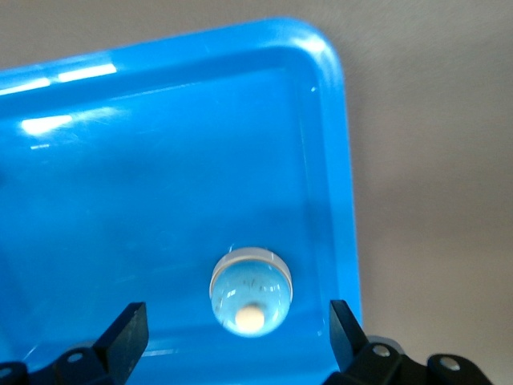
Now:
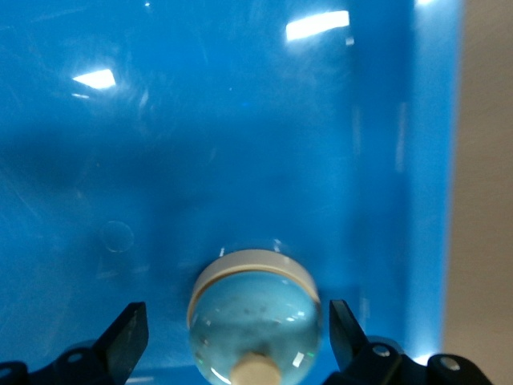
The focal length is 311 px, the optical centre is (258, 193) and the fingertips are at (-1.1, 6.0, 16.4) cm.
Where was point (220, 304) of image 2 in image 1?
[229, 280]
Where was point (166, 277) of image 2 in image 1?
[195, 266]
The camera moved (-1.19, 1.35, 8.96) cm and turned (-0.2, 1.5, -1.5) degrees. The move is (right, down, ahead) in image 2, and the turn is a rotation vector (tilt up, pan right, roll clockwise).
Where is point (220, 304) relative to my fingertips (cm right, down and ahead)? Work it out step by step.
Match in image 1: (229, 280)
Lens distortion: small
Corrected for the turn = (229, 280) rotated by (0.2, -1.5, 1.5) degrees = (219, 278)
Shift in y = 278 - 304 = -26 px
Pixels from centre = 278 - 193 = 85 px
Depth = (focal length · move down - pixels from centre · move ahead) / shift = (311 · 1.35 - 85 · 8.96) / (-26) = (419.85 - 761.6) / (-26) = -341.75 / (-26) = 13.1 cm
Right of the camera = (x - centre x) · depth / focal length = (220 - 258) · 13.1 / 311 = -1.6 cm
Down from the camera = (y - centre y) · depth / focal length = (304 - 193) · 13.1 / 311 = 4.7 cm
Offset = (right, down, depth) - fingertips = (-1.6, 4.7, 13.1) - (-1.1, 6.0, 16.4) = (-0.5, -1.3, -3.3) cm
Between the fingers? maybe
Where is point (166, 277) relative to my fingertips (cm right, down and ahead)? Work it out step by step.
Match in image 1: (195, 266)
Lens distortion: small
Corrected for the turn = (195, 266) rotated by (0.2, -1.5, 1.5) degrees = (185, 263)
Shift in x = 185 - 166 = 19 px
Pixels from centre = 185 - 258 = -73 px
Depth = (focal length · move right - pixels from centre · move ahead) / shift = (311 · (-1.19) - (-73) · 8.96) / 19 = (-370.09 - (-654.08)) / 19 = 283.99 / 19 = 14.9 cm
Right of the camera = (x - centre x) · depth / focal length = (166 - 258) · 14.9 / 311 = -4.4 cm
Down from the camera = (y - centre y) · depth / focal length = (277 - 193) · 14.9 / 311 = 4.0 cm
Offset = (right, down, depth) - fingertips = (-4.4, 4.0, 14.9) - (-1.1, 6.0, 16.4) = (-3.3, -2.0, -1.5) cm
Between the fingers? no
